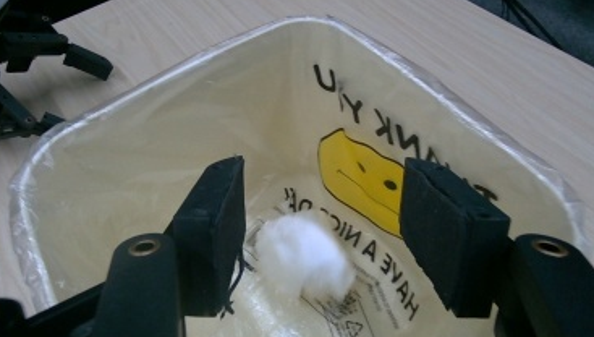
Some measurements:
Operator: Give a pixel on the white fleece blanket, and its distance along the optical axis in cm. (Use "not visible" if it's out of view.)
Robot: not visible
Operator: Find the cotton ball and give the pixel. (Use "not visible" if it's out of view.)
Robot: <306, 256>
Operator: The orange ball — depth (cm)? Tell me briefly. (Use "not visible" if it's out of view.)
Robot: not visible
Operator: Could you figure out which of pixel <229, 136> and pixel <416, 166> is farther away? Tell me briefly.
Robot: My answer is pixel <229, 136>.
